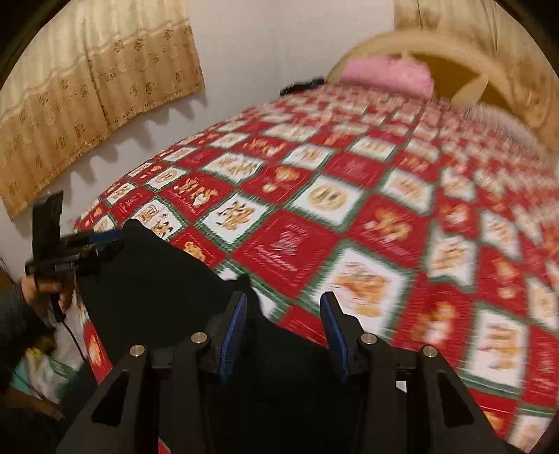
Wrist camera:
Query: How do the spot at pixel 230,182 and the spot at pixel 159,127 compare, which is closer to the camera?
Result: That's the spot at pixel 230,182.
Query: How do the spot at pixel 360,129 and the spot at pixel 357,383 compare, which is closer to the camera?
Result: That's the spot at pixel 357,383.
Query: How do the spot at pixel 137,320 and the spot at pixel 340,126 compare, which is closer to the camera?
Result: That's the spot at pixel 137,320.
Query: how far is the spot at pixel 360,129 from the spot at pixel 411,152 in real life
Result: About 6.0 in apart.
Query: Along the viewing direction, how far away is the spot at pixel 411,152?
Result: It's roughly 13.8 in from the lens.
